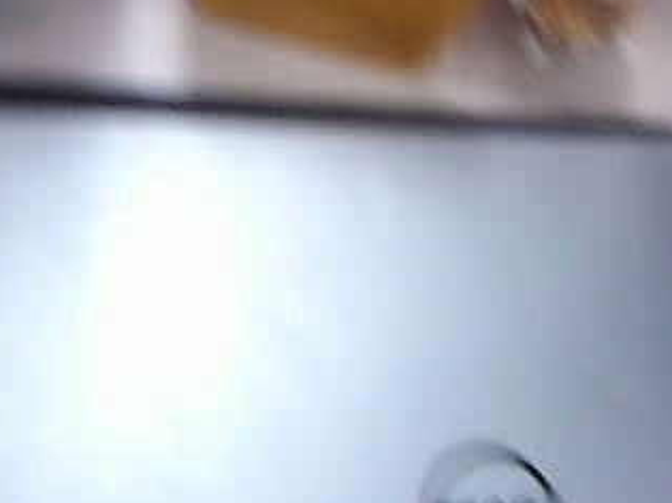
Could you work out the distance between the point at column 449, row 1 and the closed silver laptop at column 350, row 384?

About 0.11 meters

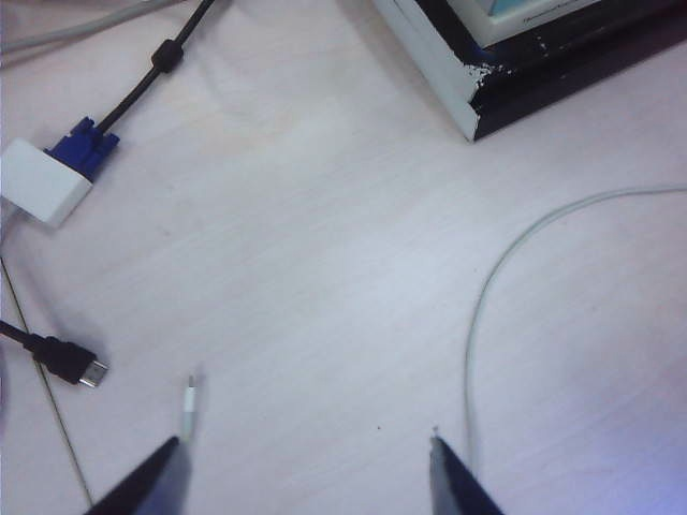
Could you work out the distance between the point at column 67, row 186 and the point at column 667, row 298?

About 0.40 meters

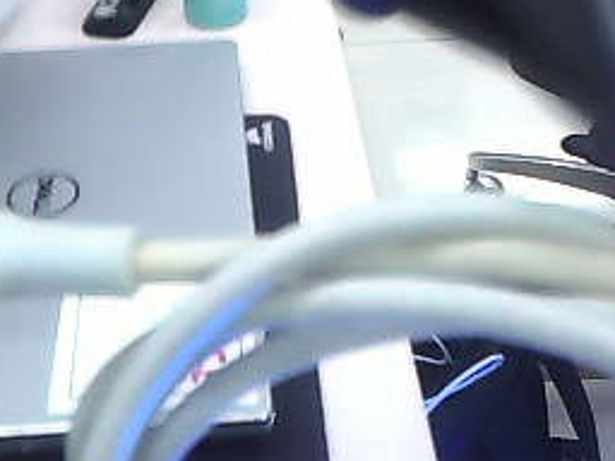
Could you work out the distance between the point at column 291, row 452 and the point at column 210, row 90?

About 0.26 meters

